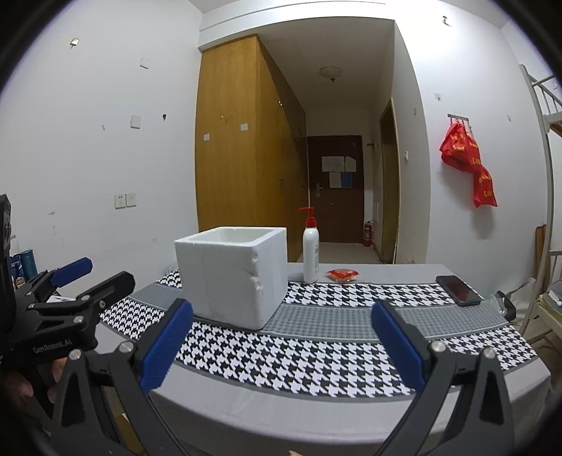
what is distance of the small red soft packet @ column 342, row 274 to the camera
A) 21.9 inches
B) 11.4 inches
A)
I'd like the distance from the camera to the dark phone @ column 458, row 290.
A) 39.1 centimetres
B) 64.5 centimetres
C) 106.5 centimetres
A)
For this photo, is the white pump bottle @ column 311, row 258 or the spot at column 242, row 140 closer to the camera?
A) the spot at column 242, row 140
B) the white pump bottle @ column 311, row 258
B)
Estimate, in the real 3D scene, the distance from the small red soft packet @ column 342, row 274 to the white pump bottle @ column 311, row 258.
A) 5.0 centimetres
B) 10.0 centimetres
B)
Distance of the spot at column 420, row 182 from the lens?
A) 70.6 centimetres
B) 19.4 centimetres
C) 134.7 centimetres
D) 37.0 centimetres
C)
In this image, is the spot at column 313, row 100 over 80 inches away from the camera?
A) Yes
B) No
A)
